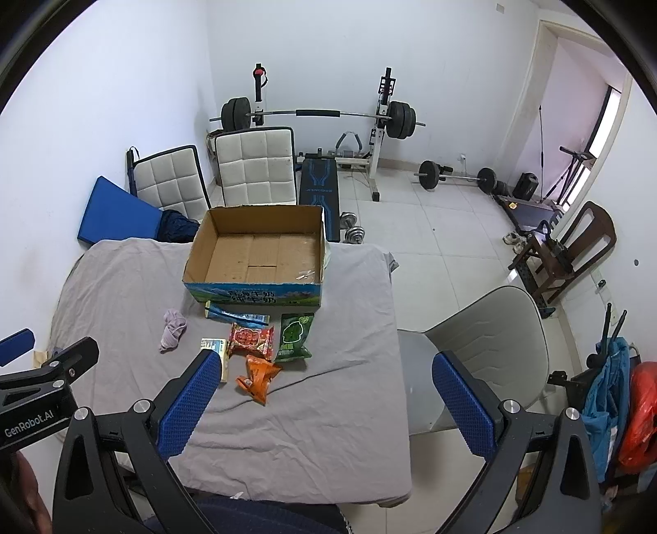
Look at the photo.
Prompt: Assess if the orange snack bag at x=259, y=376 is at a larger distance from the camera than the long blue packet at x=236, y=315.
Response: No.

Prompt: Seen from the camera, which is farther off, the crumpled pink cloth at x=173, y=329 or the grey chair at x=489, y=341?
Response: grey chair

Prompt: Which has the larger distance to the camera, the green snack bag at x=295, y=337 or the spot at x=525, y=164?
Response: spot at x=525, y=164

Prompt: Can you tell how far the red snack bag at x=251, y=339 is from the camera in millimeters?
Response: 552

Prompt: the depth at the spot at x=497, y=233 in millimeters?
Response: 1998

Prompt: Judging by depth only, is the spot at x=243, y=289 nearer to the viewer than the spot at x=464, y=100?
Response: Yes.

